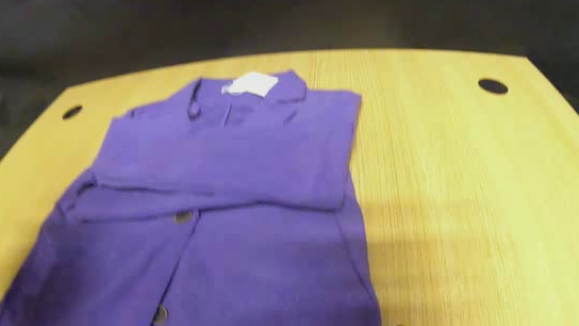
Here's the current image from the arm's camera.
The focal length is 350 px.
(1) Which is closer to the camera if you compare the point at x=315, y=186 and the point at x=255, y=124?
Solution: The point at x=315, y=186
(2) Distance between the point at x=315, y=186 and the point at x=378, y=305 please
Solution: Around 148 mm
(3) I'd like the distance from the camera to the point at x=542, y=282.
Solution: Around 241 mm
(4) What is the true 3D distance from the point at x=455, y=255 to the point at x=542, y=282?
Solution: Around 99 mm
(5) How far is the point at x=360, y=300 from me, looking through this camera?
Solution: Around 253 mm
